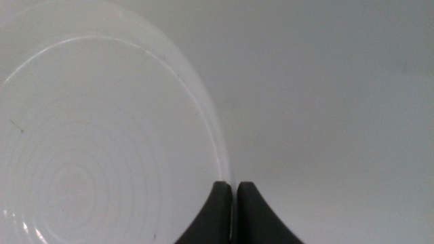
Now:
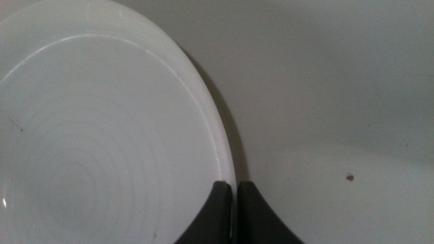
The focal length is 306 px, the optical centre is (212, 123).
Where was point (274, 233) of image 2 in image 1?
on the gripper
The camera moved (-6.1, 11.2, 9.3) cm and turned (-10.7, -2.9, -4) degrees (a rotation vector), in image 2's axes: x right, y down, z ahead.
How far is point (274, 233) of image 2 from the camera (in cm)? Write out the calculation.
In image 1: it moves with the camera, so can't triangulate
Depth by eye ≈ 8.0 cm
